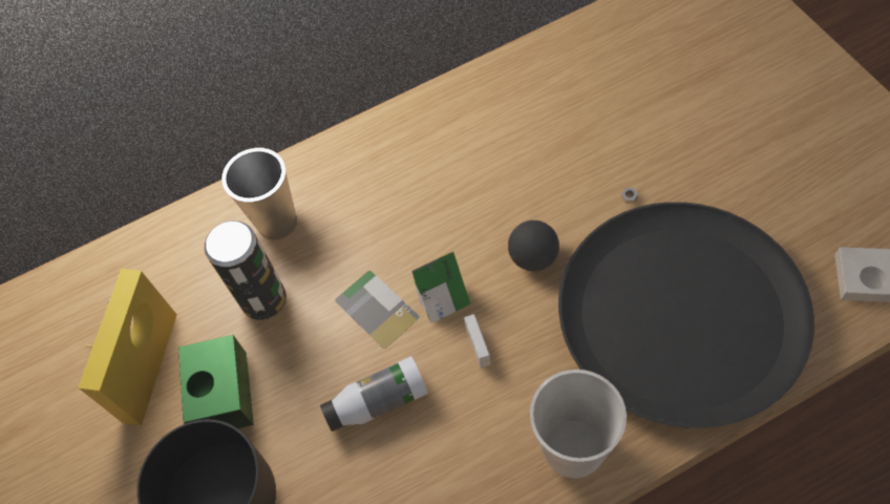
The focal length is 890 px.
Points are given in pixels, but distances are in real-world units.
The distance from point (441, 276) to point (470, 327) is 62 mm.
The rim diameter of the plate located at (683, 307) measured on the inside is 255 mm.
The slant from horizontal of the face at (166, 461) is 89 degrees.
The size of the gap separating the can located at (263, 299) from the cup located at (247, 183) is 42 mm.
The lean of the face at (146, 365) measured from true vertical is 0 degrees.
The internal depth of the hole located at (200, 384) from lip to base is 22 mm.
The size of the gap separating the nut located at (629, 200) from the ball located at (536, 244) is 101 mm.
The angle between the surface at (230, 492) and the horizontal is 0 degrees.
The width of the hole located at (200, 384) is 29 mm.
